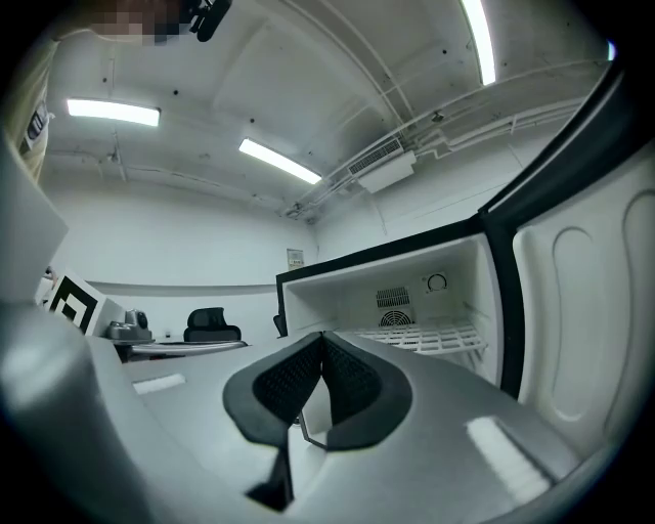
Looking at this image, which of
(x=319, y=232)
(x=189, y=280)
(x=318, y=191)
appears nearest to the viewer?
(x=189, y=280)

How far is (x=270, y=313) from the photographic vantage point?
275.4cm

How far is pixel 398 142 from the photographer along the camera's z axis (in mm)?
1739

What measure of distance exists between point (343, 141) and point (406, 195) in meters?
1.431

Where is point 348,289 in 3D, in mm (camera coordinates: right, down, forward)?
(73, 97, 474)

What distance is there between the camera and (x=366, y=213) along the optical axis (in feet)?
9.800

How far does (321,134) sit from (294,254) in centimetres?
241.8

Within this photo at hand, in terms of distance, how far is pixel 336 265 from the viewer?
27.4cm

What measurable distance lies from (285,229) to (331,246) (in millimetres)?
1133

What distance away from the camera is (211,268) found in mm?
2180

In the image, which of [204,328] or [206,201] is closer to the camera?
[204,328]

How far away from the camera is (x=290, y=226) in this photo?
3.562 meters

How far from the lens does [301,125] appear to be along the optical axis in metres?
1.825

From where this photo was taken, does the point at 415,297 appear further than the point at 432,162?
No

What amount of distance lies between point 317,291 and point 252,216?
10.020 feet

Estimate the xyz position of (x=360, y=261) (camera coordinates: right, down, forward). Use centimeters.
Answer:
(5.8, 0.6, 24.7)

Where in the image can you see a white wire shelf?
(430,337)

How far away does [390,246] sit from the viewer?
221mm
